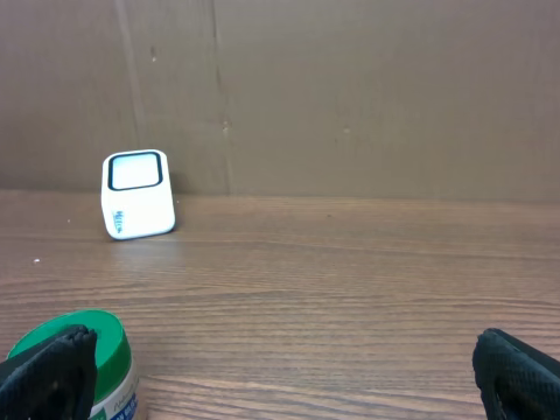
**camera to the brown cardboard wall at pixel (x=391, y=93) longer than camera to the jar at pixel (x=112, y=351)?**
yes

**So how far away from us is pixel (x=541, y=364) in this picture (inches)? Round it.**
about 3 inches

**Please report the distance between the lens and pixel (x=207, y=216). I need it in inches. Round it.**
about 23 inches

